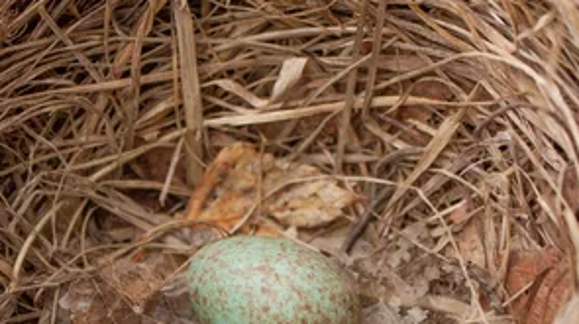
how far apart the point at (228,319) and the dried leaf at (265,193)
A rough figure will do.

39 mm

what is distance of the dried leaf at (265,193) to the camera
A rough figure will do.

304 mm

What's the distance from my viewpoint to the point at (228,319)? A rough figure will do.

272 mm

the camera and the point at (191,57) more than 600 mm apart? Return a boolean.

False

